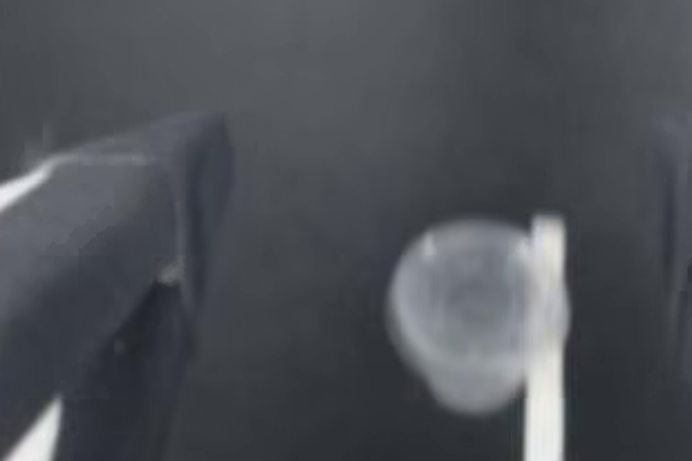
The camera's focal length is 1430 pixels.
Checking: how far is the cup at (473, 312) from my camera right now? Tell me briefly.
From the lens, the cup at (473, 312) is about 379 mm away.

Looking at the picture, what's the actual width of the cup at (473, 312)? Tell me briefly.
The estimated width of the cup at (473, 312) is 42 mm.

